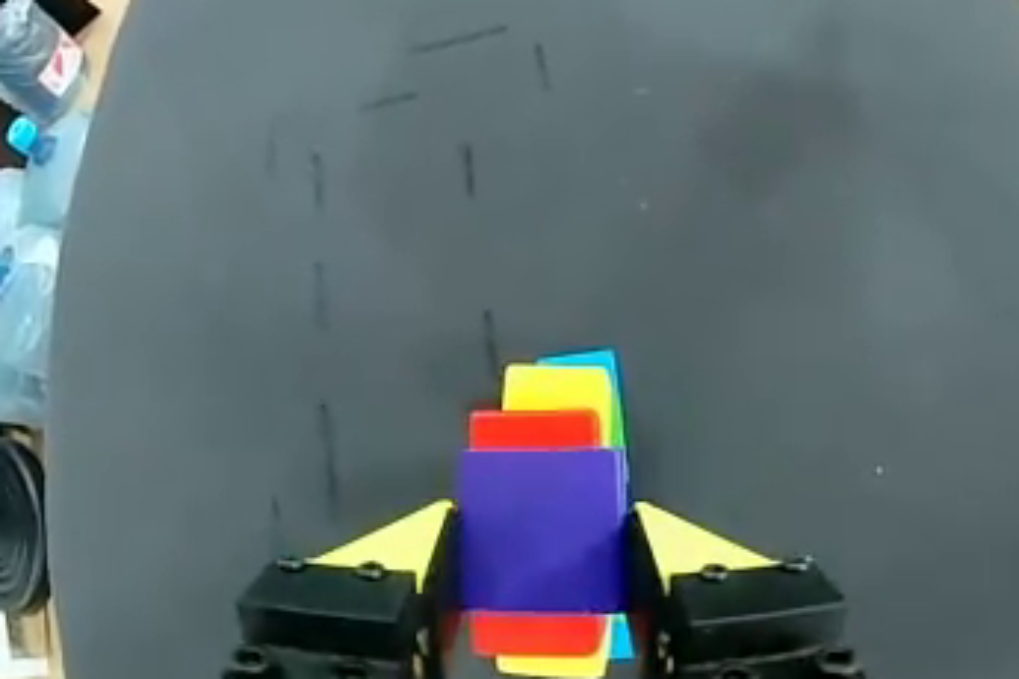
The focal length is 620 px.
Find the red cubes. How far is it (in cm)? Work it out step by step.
Pixel: (533, 429)
Edges: (467, 431), (597, 427)
Span in pixels = √((597 - 467)² + (431 - 427)²) = 130 px
Actual span ≈ 3.2 cm
Distance = focal length · actual span / span in pixels = 620 · 3.2 / 130 = 15.3 cm
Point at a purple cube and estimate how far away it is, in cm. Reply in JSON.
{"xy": [541, 532], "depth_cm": 10.9}
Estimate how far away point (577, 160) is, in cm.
30.3
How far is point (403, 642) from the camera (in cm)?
7.6
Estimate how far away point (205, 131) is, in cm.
35.1
